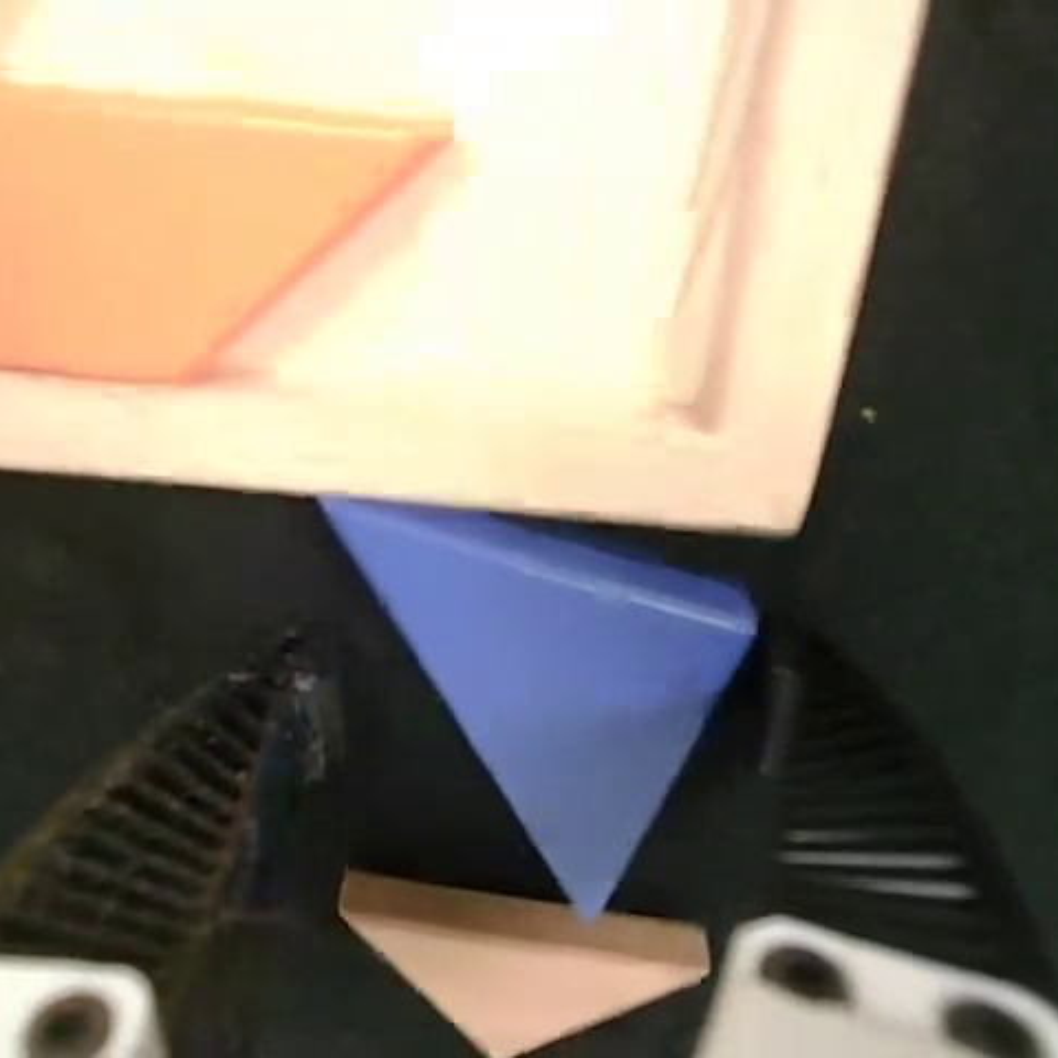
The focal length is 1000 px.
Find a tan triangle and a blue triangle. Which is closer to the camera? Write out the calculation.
Tan triangle: pixel (523, 975), depth ≈ 13.7 cm
Blue triangle: pixel (578, 660), depth ≈ 11.4 cm
Depths: 11.4 < 13.7
Answer: blue triangle
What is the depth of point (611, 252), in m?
0.100
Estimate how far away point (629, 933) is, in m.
0.139
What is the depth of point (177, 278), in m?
0.097
